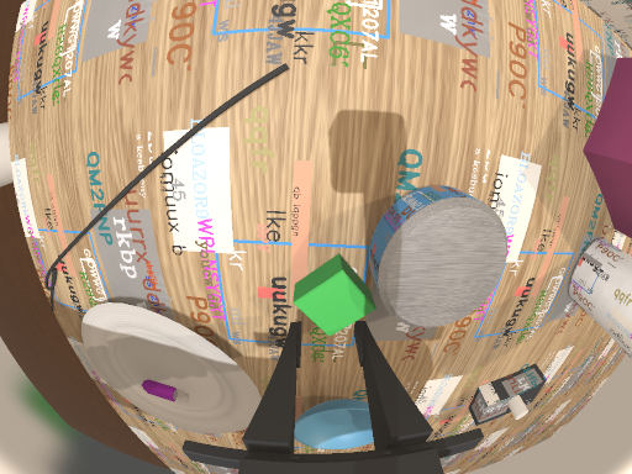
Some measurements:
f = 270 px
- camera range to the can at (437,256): 13.0 cm
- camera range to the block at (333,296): 15.4 cm
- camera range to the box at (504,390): 21.9 cm
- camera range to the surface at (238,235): 16.3 cm
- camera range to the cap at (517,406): 19.5 cm
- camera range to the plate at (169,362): 20.8 cm
